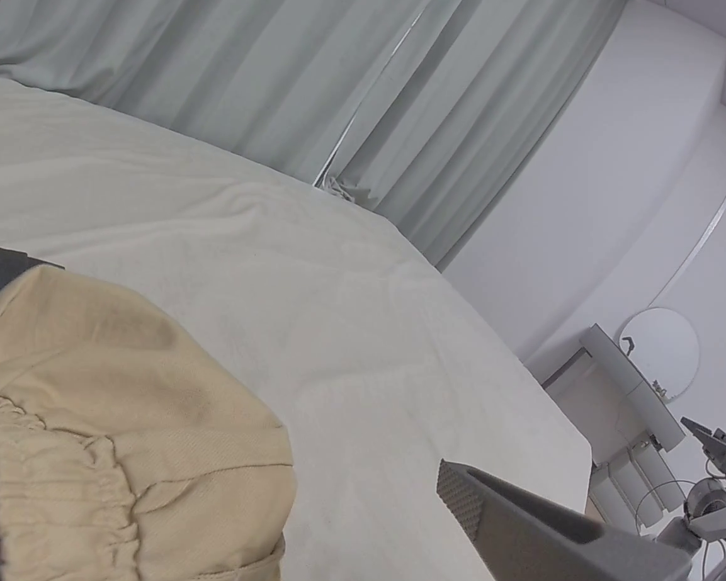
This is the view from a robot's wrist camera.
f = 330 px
Straight-line distance, the surface at x=306, y=277 to the surface at x=208, y=180: 35.4 cm.
Comparing how far the surface at x=334, y=564 and the surface at x=208, y=180 are from the camera, the nearer is the surface at x=334, y=564.
The camera is separated from the surface at x=242, y=38 by 84.5 cm.
Of the surface at x=486, y=260 and the surface at x=468, y=389, nearest the camera position is the surface at x=468, y=389.
Comparing the surface at x=328, y=564 with the surface at x=306, y=277, the nearer to the camera is the surface at x=328, y=564.
Taking depth into account, the surface at x=486, y=260 and the surface at x=468, y=389 are 179.9 cm apart.
